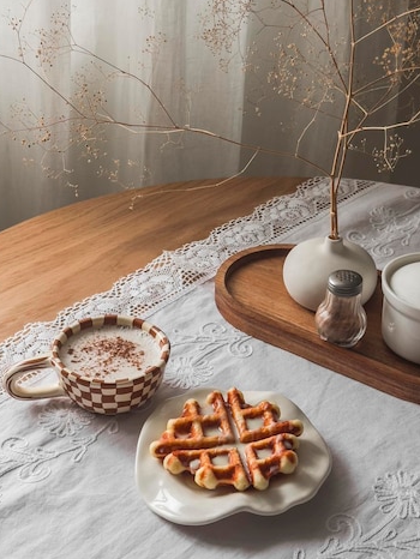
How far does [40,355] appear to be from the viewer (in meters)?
1.14

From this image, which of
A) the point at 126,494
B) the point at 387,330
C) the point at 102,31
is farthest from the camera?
the point at 102,31

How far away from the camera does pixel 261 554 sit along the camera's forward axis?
2.98ft

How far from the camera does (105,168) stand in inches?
84.5

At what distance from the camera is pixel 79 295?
1.37 meters

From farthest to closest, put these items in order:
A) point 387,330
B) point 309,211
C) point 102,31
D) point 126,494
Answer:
point 102,31 > point 309,211 > point 387,330 > point 126,494

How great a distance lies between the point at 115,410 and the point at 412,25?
65 cm

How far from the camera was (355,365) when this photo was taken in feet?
3.90

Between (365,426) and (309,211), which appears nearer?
(365,426)

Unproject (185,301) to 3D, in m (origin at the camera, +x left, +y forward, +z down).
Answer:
(0.04, 1.37, 0.04)

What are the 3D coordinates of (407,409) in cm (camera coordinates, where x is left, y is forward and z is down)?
(-26, 114, 17)

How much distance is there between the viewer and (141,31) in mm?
2005

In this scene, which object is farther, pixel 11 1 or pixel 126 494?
pixel 11 1

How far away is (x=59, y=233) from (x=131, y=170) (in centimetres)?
64

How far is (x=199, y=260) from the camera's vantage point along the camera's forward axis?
1482 mm

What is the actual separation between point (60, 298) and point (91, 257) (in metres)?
0.15

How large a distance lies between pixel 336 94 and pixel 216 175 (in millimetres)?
422

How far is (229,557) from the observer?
0.91 meters

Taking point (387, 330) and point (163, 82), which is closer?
point (387, 330)

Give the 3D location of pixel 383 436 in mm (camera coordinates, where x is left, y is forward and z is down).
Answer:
(-216, 1090, 195)

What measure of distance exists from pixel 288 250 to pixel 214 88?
85 cm

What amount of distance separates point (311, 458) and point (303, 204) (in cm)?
77

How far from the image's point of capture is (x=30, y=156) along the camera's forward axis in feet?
6.64
